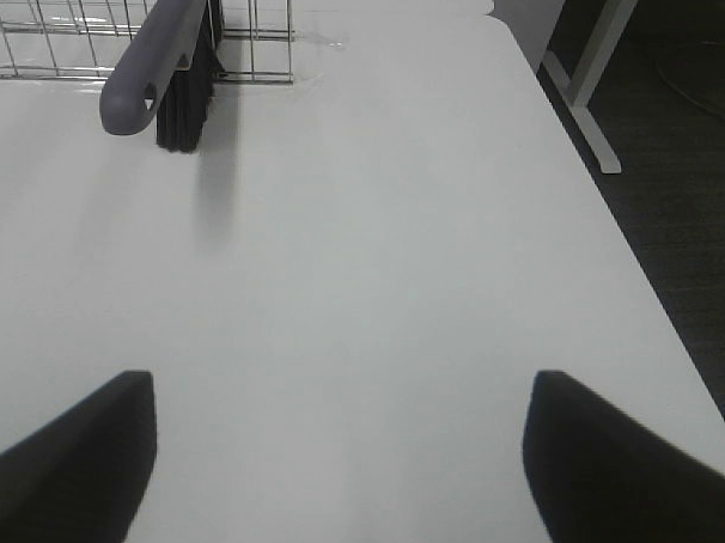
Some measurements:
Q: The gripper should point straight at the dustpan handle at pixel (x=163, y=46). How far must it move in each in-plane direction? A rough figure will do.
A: Left 4 in, up 2 in.
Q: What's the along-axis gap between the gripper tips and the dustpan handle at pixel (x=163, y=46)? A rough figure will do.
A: Approx. 12 in.
